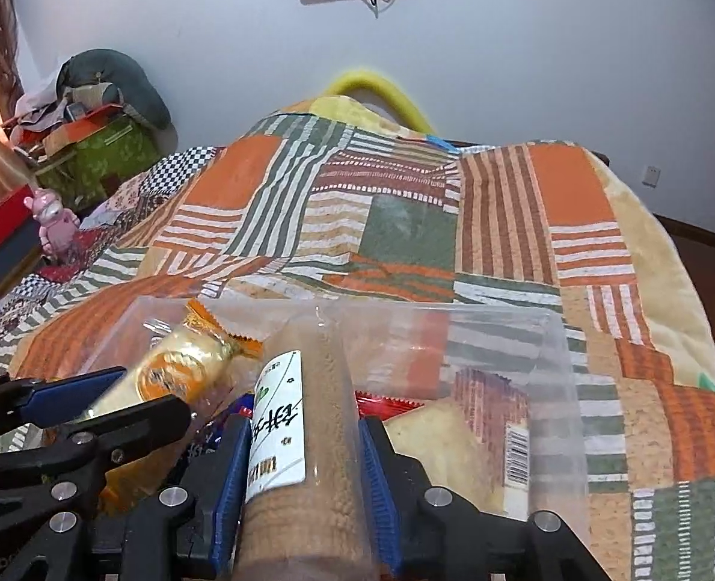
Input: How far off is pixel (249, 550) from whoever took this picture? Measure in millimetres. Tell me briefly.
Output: Approximately 66 mm.
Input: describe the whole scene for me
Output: a black gripper with blue pads is around a brown, clear-wrapped roll with a white label, over a clear plastic bin of packaged snacks. behind it is a bed with a patchwork-patterned cover in orange, green and cream. a yellow curved object, a pink toy figure and a pile of stuff sit further back near a plain pale wall.
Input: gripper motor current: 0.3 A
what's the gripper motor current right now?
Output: the gripper motor current is 0.3 A.
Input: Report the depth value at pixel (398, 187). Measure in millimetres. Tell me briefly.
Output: About 474 mm.
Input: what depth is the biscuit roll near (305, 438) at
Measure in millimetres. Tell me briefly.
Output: The biscuit roll near (305, 438) sits about 91 mm away.
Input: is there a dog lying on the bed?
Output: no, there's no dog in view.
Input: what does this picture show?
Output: a robot gripper at a clear bin of wrapped snacks, with a colourful patchwork bed cover behind it.
